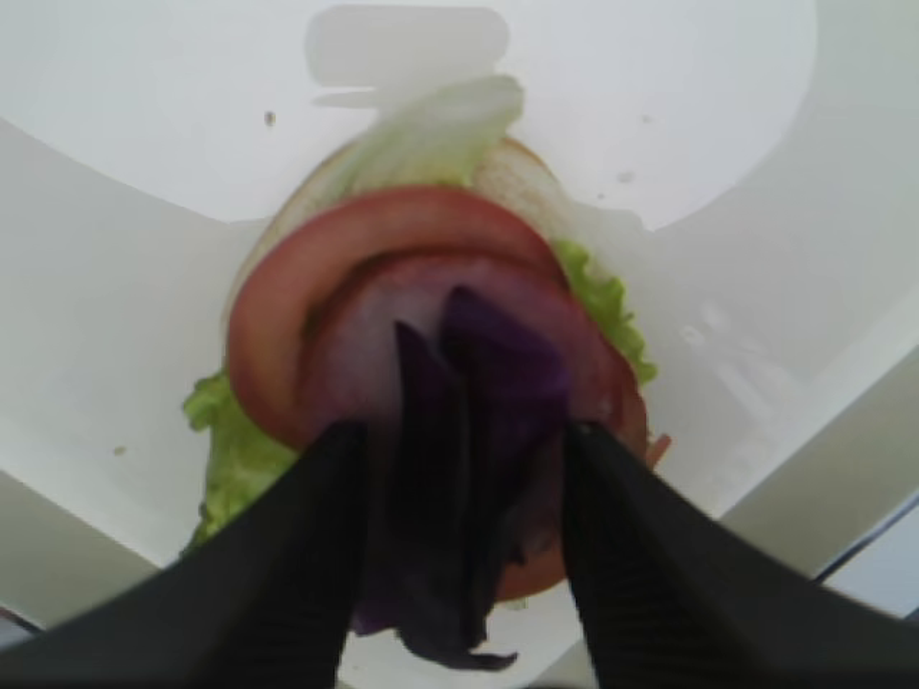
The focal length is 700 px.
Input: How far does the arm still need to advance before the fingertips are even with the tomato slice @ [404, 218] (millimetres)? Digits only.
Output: 12
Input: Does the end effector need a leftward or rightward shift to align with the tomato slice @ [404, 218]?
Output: left
